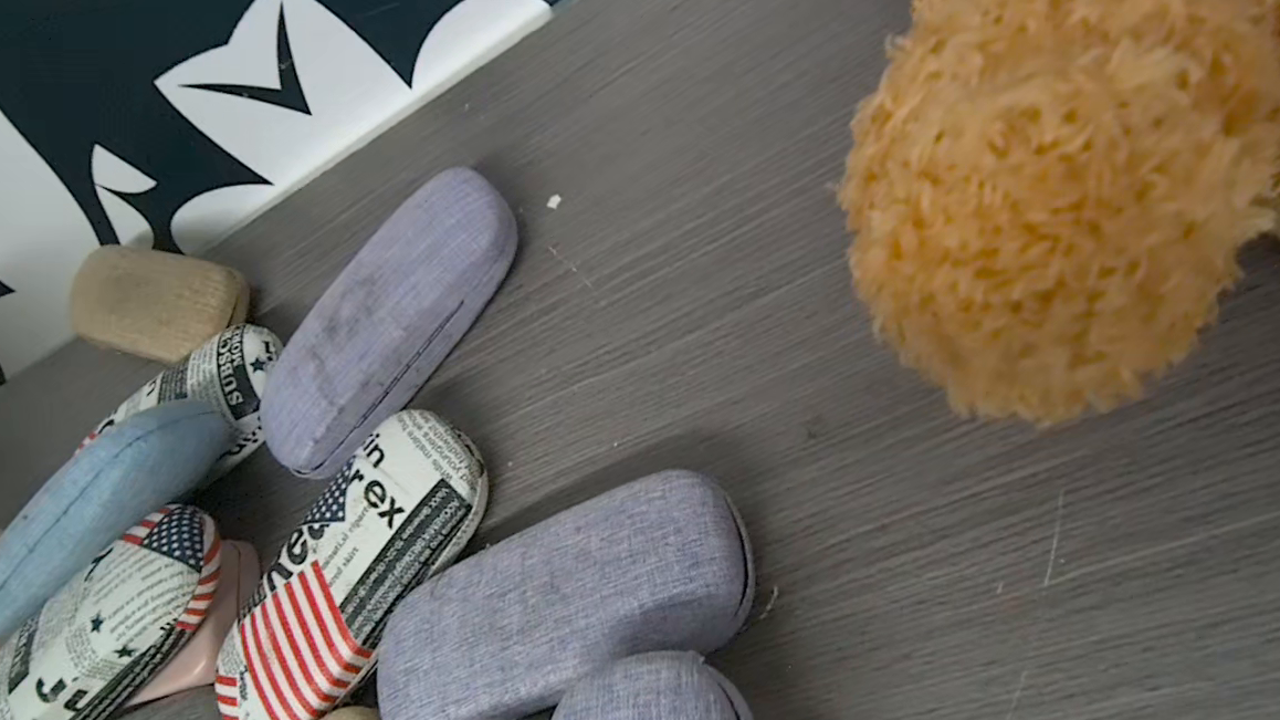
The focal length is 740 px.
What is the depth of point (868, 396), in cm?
26.4
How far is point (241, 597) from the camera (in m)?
0.336
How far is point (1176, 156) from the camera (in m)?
0.102
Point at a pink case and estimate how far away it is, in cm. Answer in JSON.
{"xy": [193, 665], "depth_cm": 32.5}
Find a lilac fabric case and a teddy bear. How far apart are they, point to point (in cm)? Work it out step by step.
Lilac fabric case: at (407, 295), depth: about 33.2 cm
Teddy bear: at (1225, 42), depth: about 10.4 cm
Difference across the image: about 20.4 cm
Depth difference = 33.2 - 10.4 = 22.8 cm
Straight-line distance = sqrt(difference across the image^2 + depth difference^2) = sqrt(20.4^2 + 22.8^2) = 30.6 cm
